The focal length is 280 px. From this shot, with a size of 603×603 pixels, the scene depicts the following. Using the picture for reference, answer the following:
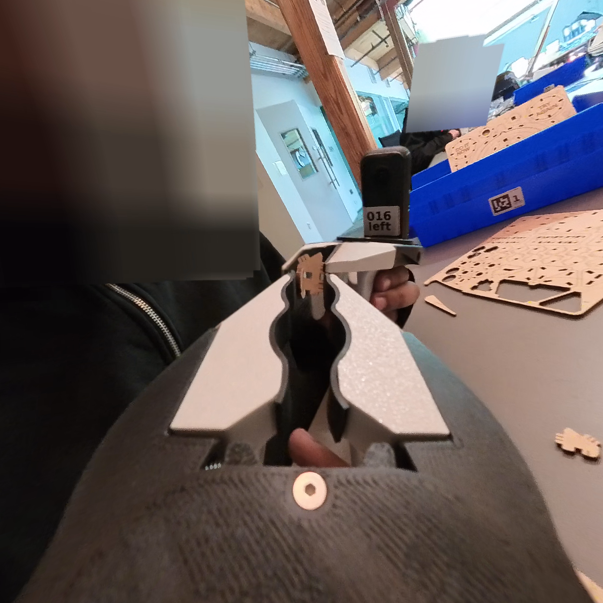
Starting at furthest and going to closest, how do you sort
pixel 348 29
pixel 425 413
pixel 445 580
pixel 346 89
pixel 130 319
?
pixel 348 29 → pixel 346 89 → pixel 130 319 → pixel 425 413 → pixel 445 580

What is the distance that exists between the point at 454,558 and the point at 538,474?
0.486 ft

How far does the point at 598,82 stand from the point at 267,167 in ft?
12.619

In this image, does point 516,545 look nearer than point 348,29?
Yes

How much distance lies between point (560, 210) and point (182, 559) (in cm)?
51.2

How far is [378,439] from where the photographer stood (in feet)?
0.214

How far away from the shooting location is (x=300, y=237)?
4.383 metres

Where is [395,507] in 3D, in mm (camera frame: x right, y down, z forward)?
(16, 36, 47)

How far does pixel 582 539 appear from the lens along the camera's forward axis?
4.45 inches

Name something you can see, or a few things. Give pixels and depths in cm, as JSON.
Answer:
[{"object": "punched-out wooden sheet", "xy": [551, 256], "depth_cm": 27.7}, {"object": "blue bin", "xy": [515, 181], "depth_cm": 38.4}, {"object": "wedge", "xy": [441, 305], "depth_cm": 30.4}]

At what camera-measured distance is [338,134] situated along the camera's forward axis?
1.810m

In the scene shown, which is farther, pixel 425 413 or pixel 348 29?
pixel 348 29

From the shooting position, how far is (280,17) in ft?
12.688

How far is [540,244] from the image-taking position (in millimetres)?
306

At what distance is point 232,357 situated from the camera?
8.3cm

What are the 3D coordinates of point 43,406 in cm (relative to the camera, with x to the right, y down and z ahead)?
(-16.3, 6.7, 18.1)

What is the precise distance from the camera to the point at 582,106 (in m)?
0.436

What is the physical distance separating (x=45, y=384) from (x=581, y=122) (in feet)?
1.956
